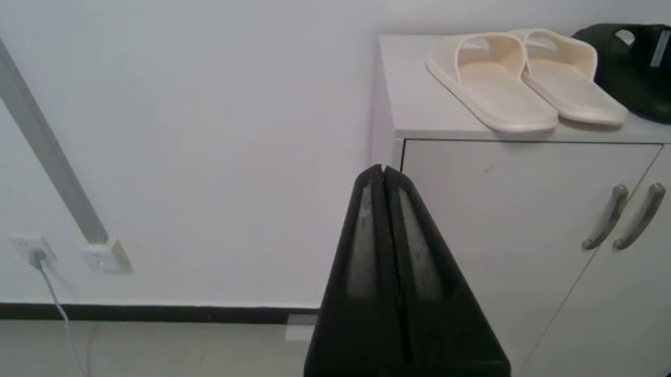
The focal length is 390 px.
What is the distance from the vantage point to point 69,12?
0.486 metres

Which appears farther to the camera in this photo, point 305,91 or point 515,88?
point 305,91

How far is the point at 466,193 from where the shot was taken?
13.16 inches

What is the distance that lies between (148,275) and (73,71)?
426mm

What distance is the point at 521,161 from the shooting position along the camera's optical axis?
1.031 feet

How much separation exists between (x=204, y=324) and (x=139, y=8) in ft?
2.177

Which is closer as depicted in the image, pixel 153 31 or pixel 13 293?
pixel 153 31

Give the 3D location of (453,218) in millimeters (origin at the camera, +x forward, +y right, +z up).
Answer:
(352, 110, -28)

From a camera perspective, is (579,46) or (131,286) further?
(131,286)

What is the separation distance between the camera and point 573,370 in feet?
1.806

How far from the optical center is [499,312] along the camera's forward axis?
18.01 inches

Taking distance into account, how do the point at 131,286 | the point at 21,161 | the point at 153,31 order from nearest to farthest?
the point at 153,31
the point at 21,161
the point at 131,286

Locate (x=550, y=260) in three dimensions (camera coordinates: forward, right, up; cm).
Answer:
(39.5, 23.0, -7.7)

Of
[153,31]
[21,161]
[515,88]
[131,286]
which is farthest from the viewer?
[131,286]

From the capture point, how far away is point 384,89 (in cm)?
38.1

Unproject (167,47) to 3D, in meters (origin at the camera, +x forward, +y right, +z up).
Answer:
(0.510, -0.221, 0.185)

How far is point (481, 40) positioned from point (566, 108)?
10.0cm

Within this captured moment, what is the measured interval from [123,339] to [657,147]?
0.987 metres

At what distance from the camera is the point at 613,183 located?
33.2 centimetres

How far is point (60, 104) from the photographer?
1.834 ft

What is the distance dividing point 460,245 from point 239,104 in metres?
0.366

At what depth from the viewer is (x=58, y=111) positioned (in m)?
0.565

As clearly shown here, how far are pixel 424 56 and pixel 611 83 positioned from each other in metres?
0.184
